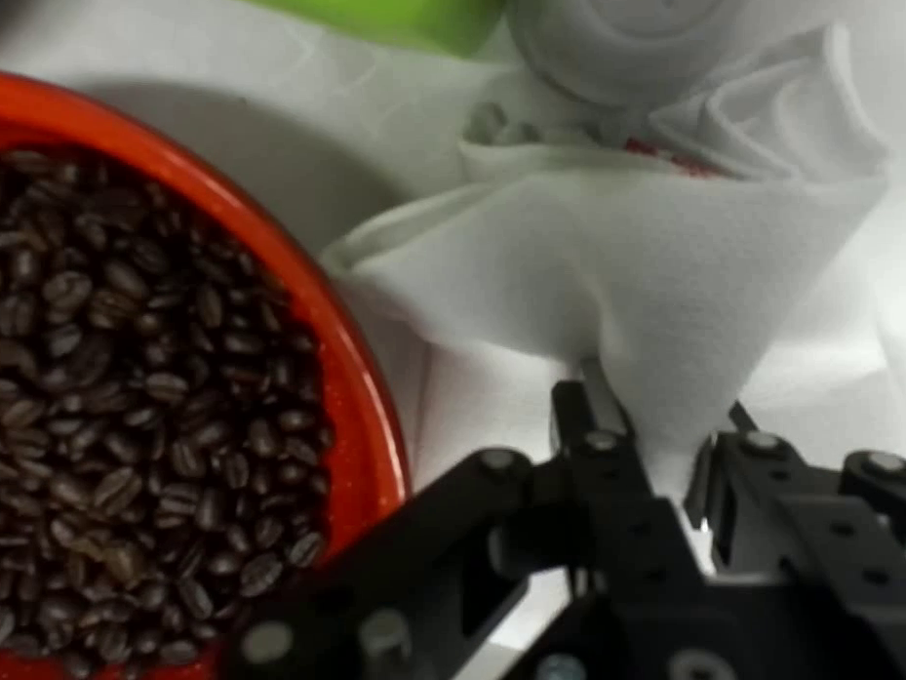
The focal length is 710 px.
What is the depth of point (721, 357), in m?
0.14
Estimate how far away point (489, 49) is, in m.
0.16
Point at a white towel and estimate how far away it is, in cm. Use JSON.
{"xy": [639, 261], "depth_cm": 14.1}
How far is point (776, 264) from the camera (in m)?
0.14
